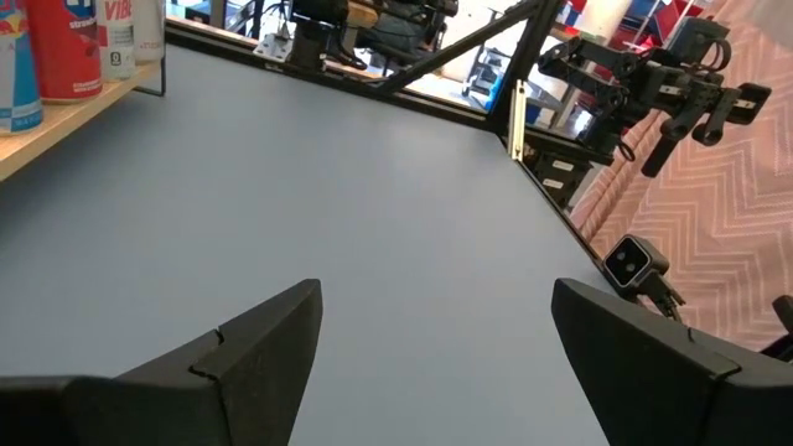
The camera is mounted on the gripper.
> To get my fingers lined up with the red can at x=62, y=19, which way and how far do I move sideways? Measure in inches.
Roughly 9.3 inches to the left for the red can at x=62, y=19.
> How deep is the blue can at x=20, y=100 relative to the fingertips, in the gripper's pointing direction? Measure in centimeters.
Approx. 15.6 centimeters.
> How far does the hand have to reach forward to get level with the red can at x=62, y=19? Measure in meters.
0.198 meters more.
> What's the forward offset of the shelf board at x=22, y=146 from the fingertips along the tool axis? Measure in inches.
5.6 inches in the pointing direction.
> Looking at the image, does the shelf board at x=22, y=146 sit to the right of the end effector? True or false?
false
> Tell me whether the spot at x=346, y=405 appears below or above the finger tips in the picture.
The spot at x=346, y=405 appears below the finger tips in the picture.
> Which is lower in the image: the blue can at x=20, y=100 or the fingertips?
The fingertips are lower in the image.
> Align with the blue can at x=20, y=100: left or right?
Going by the photo, left.
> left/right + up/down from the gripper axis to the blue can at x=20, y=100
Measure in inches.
To line the gripper up with the blue can at x=20, y=100 in its own frame, it should move 9.5 inches to the left and 1.8 inches up.
